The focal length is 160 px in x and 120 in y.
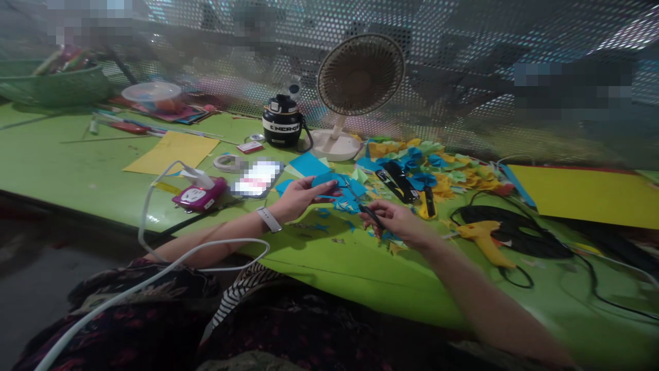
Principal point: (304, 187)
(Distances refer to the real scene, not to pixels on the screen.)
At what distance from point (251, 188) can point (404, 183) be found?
0.391m

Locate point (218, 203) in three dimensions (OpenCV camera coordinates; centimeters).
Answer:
(-18.4, 4.6, 34.2)

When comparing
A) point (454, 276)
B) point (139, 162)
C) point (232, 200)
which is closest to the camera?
point (454, 276)

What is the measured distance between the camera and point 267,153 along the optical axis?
19.83 inches

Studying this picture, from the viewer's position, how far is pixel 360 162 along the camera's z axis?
50.9cm

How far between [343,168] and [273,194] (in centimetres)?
24.3

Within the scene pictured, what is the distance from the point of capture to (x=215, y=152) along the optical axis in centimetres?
47.1

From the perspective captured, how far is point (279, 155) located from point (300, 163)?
8.0 centimetres

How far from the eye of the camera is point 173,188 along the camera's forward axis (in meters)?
0.217

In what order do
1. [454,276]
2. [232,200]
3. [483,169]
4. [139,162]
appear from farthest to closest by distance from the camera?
[483,169] → [139,162] → [232,200] → [454,276]

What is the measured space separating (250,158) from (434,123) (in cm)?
86.6

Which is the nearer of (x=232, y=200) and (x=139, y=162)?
(x=232, y=200)

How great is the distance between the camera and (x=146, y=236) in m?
0.285

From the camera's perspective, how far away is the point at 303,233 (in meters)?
0.318

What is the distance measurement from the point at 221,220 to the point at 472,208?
618mm

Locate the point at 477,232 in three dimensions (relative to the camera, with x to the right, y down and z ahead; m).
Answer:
(0.370, 0.127, 0.342)

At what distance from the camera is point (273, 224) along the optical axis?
0.257 meters

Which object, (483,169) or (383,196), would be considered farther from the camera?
(483,169)

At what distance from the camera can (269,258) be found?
27.8 cm

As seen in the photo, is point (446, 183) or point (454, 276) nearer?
point (454, 276)

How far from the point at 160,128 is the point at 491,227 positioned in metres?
0.960

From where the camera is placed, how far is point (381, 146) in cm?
55.1

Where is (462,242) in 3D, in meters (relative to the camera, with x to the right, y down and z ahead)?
(0.344, 0.159, 0.347)
